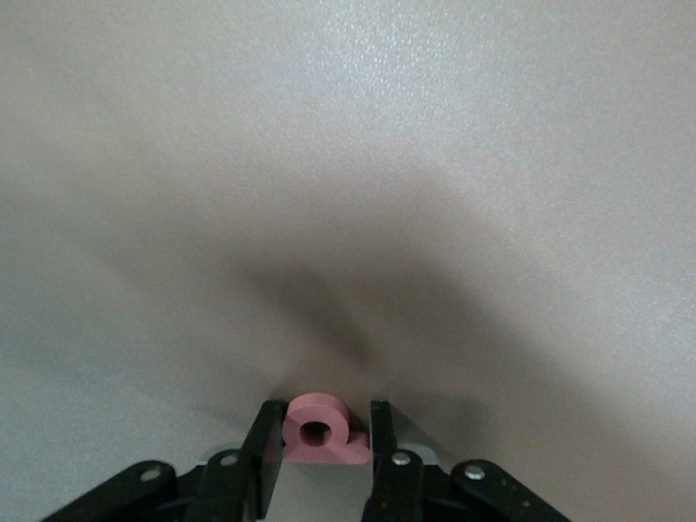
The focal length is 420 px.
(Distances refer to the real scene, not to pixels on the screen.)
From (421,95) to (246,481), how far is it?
4.67 inches

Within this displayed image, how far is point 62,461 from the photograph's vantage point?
166mm

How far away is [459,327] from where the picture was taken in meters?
0.146

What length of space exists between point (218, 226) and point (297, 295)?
3.5 centimetres

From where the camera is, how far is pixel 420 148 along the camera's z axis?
131 mm

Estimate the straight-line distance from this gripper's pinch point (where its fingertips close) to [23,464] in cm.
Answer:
12.1

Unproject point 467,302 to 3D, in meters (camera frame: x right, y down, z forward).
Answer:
(0.039, 0.013, 0.143)

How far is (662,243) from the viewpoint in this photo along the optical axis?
0.136 metres

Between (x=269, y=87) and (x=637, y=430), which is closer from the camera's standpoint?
(x=269, y=87)

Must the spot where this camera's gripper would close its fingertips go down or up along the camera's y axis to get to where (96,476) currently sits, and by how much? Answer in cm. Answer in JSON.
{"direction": "down", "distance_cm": 2.2}

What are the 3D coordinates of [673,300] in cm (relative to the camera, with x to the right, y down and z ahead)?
(10.9, 1.2, 14.1)

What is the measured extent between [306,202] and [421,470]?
8.6cm

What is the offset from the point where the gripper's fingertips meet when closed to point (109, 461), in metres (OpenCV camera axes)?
(-0.085, 0.015, 0.001)

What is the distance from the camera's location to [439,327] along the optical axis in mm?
146

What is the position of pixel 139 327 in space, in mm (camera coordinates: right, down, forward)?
(-76, 22, 150)

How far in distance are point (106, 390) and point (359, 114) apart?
0.135 m

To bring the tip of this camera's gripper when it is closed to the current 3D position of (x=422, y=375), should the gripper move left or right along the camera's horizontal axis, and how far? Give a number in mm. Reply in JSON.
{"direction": "right", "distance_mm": 36}

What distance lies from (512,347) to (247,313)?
94 mm

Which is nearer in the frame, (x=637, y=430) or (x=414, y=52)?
(x=414, y=52)

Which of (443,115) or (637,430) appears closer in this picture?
(443,115)

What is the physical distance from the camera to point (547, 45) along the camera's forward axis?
0.123 m

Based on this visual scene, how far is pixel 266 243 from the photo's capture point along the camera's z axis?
0.140m

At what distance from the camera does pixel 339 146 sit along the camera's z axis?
0.432 feet

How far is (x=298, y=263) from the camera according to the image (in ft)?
0.465
